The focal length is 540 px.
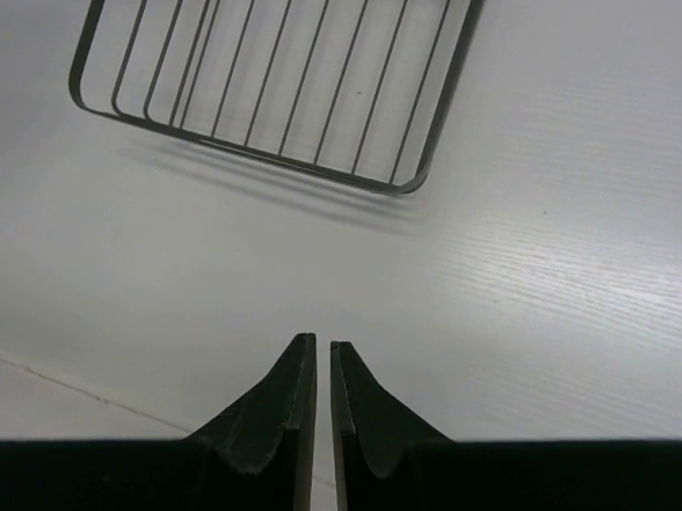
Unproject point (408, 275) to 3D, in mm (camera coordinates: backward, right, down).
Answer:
(-396, 50, 15)

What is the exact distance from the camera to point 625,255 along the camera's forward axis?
1.184 feet

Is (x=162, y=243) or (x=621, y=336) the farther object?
(x=162, y=243)

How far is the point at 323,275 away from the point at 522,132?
0.179 m

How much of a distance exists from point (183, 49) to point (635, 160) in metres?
0.368

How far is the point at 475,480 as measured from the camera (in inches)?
1.27

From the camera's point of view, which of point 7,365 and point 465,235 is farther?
point 7,365

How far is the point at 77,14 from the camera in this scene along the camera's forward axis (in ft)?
1.622

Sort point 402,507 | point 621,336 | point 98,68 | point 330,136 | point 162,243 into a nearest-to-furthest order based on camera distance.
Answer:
point 402,507 → point 621,336 → point 330,136 → point 162,243 → point 98,68

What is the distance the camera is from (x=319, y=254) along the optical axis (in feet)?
1.360

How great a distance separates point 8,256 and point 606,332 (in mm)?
511

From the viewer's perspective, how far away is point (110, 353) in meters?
0.454

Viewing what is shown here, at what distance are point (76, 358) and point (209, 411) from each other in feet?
0.451

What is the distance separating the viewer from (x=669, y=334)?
1.147 feet

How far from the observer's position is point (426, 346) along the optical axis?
0.388 meters

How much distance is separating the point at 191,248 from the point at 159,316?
6.4 centimetres

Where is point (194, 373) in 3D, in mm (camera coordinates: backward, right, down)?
(-432, -120, 97)

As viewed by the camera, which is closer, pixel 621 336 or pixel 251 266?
pixel 621 336

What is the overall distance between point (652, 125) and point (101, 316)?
454 millimetres

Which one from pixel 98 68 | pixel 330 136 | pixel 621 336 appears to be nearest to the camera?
pixel 621 336

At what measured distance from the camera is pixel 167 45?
46.6 cm

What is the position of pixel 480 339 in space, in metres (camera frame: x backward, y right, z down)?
(-0.379, 0.099, 0.060)

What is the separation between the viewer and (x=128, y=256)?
458 mm
